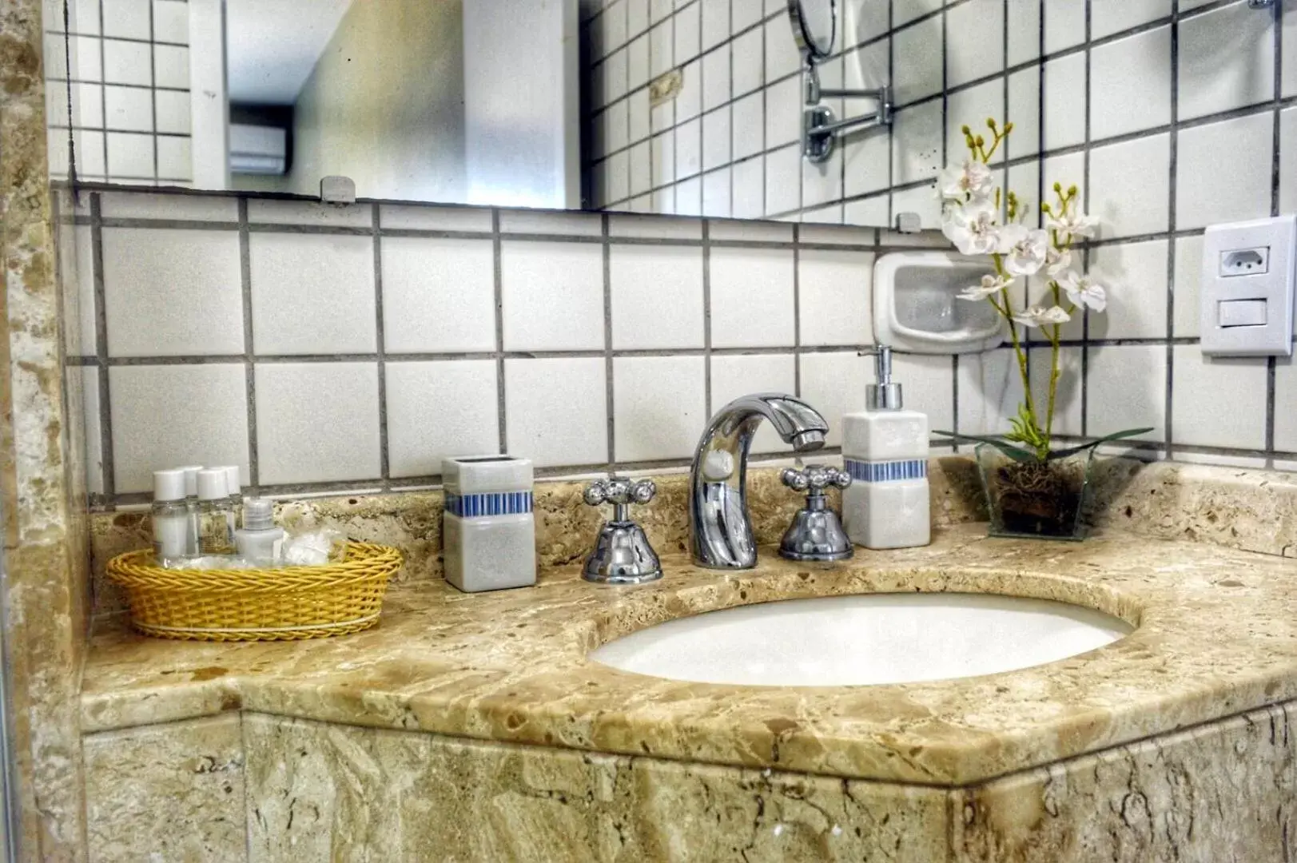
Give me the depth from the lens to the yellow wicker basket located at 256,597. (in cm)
118.8 cm.
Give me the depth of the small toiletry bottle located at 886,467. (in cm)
151.1 cm.
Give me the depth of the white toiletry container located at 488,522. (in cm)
135.3 cm.
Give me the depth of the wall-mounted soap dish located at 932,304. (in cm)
167.2 cm.
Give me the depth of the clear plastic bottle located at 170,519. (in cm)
126.3 cm.
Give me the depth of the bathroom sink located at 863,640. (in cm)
141.5 cm.
